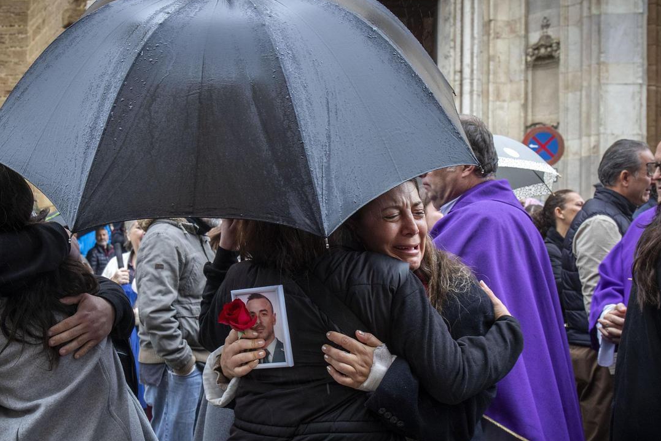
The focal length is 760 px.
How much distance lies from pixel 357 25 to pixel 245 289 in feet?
2.38

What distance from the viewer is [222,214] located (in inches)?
66.4

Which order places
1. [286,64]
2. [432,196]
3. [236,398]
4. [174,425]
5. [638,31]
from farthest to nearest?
[638,31] > [174,425] > [432,196] > [236,398] > [286,64]

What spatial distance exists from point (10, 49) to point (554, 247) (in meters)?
12.4

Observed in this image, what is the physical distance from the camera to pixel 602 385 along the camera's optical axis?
14.7ft

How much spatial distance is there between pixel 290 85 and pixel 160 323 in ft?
8.92

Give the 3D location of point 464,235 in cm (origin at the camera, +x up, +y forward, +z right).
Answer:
(-6, 281, 49)

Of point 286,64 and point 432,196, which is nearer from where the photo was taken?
point 286,64

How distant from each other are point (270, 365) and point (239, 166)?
1.73 ft

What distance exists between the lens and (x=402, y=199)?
6.50ft

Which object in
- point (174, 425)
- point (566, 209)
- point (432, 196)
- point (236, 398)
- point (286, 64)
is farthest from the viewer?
point (566, 209)

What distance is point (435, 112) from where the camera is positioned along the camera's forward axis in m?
1.90

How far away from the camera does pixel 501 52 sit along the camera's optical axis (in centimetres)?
1120

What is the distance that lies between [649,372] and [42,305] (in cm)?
183

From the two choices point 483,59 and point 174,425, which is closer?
point 174,425

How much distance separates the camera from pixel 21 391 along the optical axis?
2.15 m

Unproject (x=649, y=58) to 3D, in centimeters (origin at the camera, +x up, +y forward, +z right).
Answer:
(238, 1120, 468)

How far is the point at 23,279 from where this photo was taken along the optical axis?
6.97ft

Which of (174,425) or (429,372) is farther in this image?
(174,425)

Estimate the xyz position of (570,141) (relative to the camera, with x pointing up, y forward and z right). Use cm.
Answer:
(110, 1060, 334)

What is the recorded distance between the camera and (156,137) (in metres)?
1.75

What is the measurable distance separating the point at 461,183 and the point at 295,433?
1537 mm

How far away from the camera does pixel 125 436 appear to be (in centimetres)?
230
